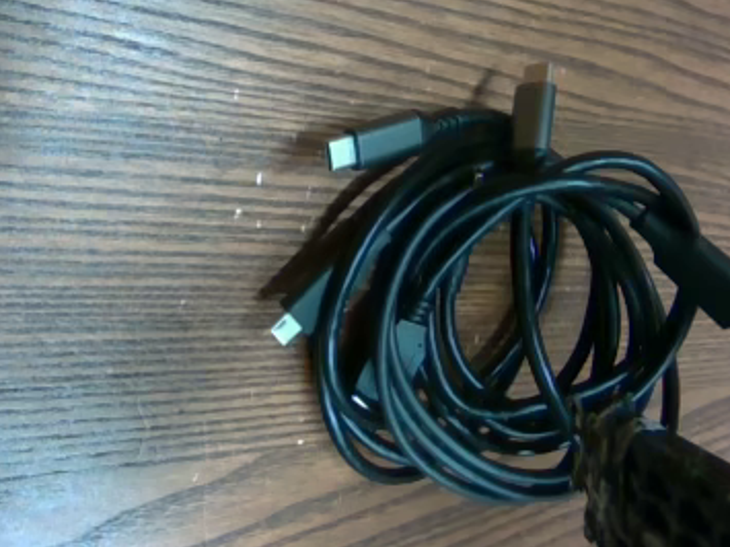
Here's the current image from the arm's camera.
[request] sideways offset the silver-tipped plug at (358,151) vs gripper
Measure in mm. Tell me briefly.
[reply] Around 22 mm right.
[request] Moving forward 200 mm along where it's aimed, does the hand stay short of the silver-tipped plug at (358,151)?
[reply] no
[request] As viewed from the wrist camera, by how much is the silver-tipped plug at (358,151) above or below the gripper's line? Measure in mm. Tell me briefly.
[reply] You need 8 mm up.
